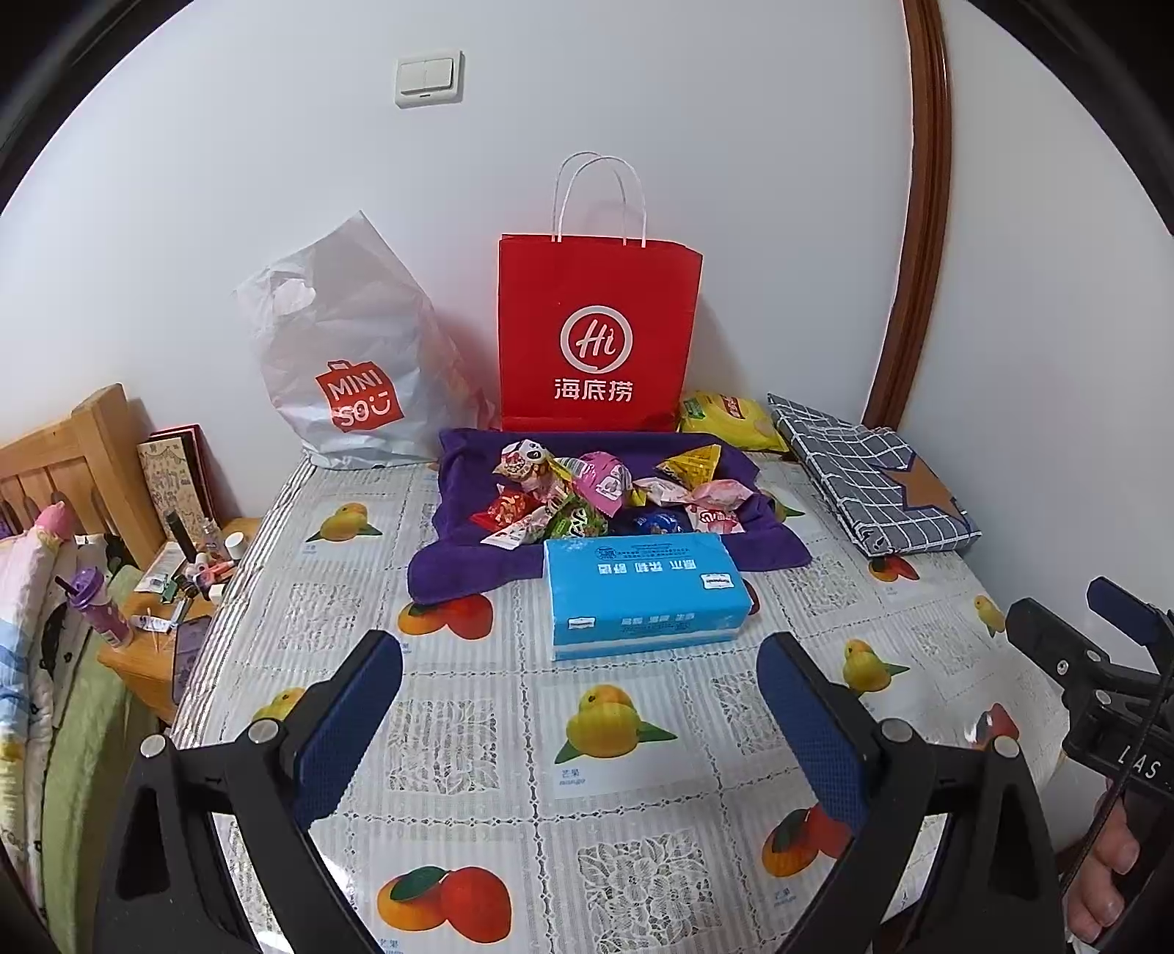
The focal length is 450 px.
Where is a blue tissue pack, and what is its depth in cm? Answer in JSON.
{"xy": [642, 595], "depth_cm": 32.4}
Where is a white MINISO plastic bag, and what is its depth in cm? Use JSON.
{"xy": [344, 366], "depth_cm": 43.4}
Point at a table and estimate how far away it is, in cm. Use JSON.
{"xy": [624, 807], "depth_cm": 24.6}
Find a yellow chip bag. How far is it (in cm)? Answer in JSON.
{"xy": [726, 418], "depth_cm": 61.7}
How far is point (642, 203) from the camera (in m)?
0.510
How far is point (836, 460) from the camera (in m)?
0.587
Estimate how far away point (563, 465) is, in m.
0.467
